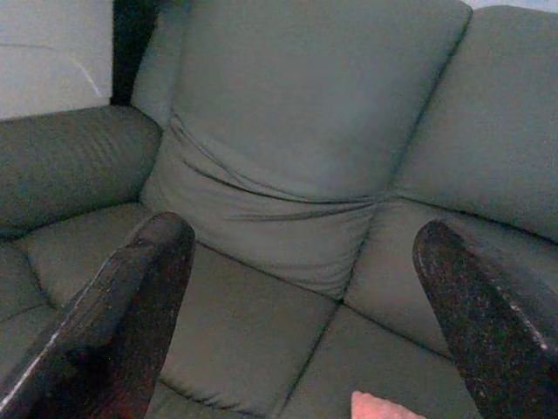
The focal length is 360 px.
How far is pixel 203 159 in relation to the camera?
0.674 metres

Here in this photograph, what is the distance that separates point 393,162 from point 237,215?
0.287 metres

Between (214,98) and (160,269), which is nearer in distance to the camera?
(160,269)

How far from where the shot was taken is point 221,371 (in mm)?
460

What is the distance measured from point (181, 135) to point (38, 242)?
0.314m

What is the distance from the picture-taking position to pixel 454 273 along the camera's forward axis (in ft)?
0.264

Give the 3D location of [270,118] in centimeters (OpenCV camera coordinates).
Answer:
(-1.8, -15.4, 60.3)

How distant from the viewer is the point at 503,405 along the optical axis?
65 millimetres

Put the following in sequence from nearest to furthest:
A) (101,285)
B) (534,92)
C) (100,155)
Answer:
(101,285), (534,92), (100,155)

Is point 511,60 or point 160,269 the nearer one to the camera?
point 160,269

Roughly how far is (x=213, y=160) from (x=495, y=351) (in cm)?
62.8

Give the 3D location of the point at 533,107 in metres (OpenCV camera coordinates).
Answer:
(0.362, -0.146, 0.508)

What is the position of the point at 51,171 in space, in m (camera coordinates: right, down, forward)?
(-0.431, -0.071, 0.660)

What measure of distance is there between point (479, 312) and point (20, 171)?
757mm

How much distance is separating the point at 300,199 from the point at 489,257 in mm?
547

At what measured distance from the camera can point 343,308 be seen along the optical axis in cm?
61.3

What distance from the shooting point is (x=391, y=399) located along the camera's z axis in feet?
1.561

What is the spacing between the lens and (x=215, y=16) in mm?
629

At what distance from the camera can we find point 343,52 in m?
0.555

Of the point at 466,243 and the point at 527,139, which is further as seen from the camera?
the point at 527,139

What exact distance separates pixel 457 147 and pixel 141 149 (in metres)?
0.632

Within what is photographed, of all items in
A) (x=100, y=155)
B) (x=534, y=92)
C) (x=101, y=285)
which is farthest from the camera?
(x=100, y=155)

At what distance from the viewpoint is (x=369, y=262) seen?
0.630 meters
